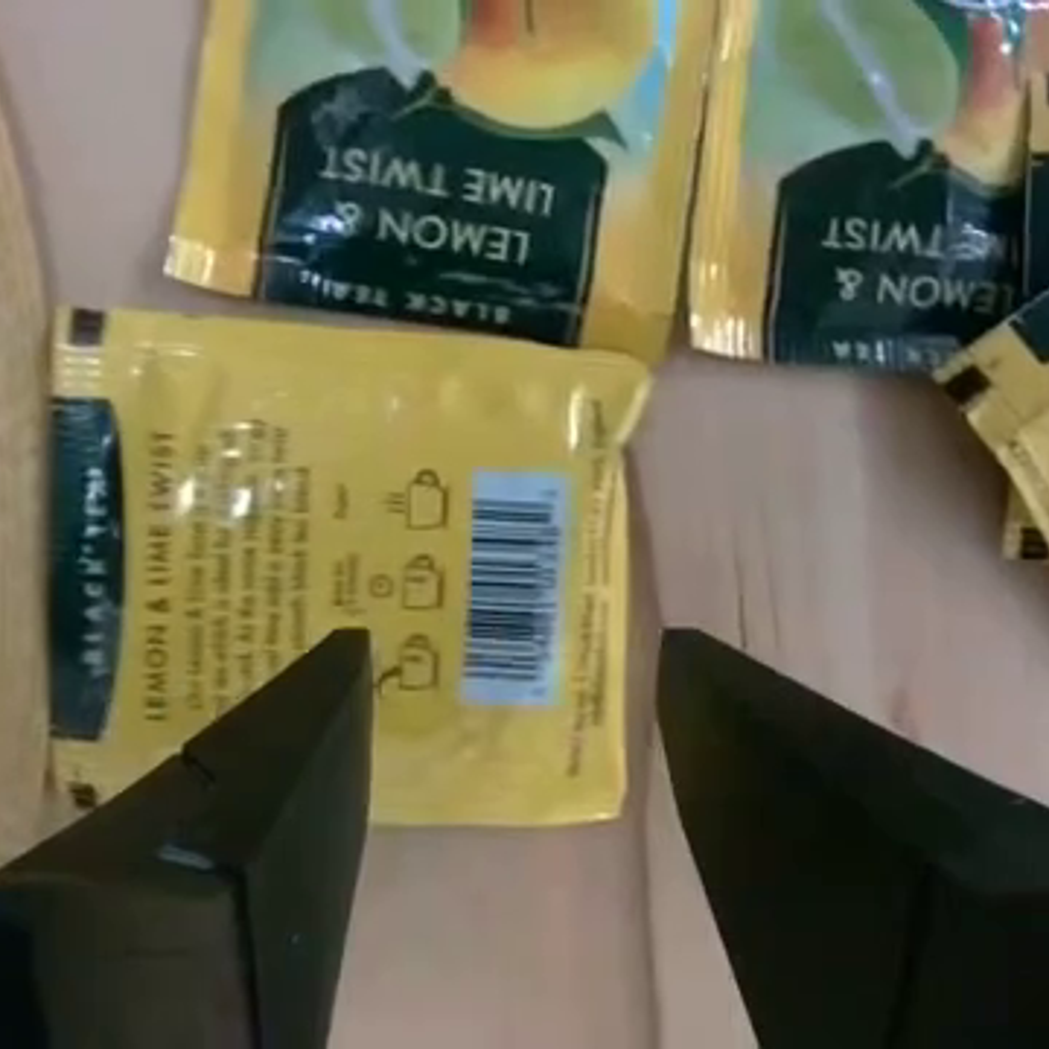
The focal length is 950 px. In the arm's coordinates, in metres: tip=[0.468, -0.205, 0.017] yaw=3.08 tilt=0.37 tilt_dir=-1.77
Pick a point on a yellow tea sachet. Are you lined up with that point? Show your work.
Yellow tea sachet: at (321, 479)
Spot straight below the gripper: (524, 667)
Offset right in the picture: about -0.025 m
Offset up in the picture: about 0.023 m
Picture right, in the arm's axes = (cos(yaw), sin(yaw)) = (cos(3.08), sin(3.08)) = (-0.998, 0.062)
Picture up, in the arm's axes = (-sin(yaw), cos(yaw)) = (-0.062, -0.998)
Move = offset right * picture right + offset up * picture up = -0.025 * (-0.998, 0.062) + 0.023 * (-0.062, -0.998) = (0.024, -0.025) m
Target = tip + move = (0.468, -0.205) + (0.024, -0.025) = (0.492, -0.230) m
Length of the move = sqrt(0.024^2 + (-0.025)^2) = 0.035 m
Lined up (within 0.02 m)? 0.035 >= 0.02, so no
